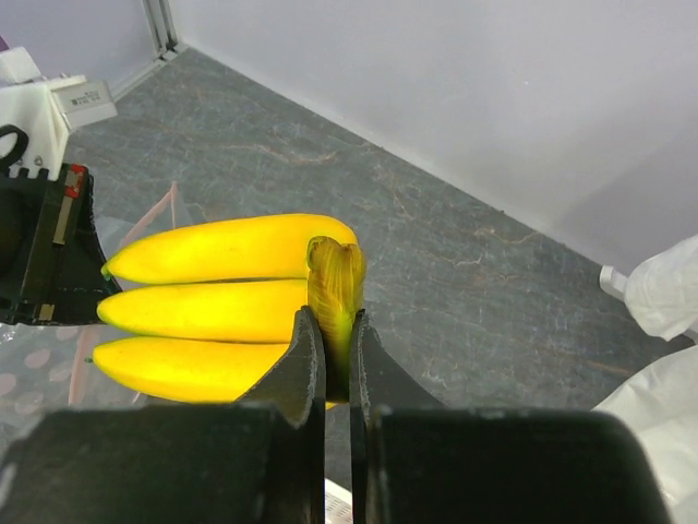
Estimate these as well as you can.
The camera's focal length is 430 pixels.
[request] distance camera the surface at (221, 74)
A rough figure will do.
[reply] 0.74 m, roughly.
[request] distance camera the surface at (620, 102)
A rough figure will do.
[reply] 0.49 m, roughly.
[request] distance camera the surface at (308, 47)
A rough figure will do.
[reply] 0.65 m, roughly.
[request] distance camera the surface at (472, 262)
A rough figure will do.
[reply] 0.63 m, roughly.
[request] distance camera the surface at (202, 297)
A rough figure will do.
[reply] 0.21 m, roughly.
[request] distance camera the surface at (45, 412)
A rough figure will do.
[reply] 0.46 m, roughly.
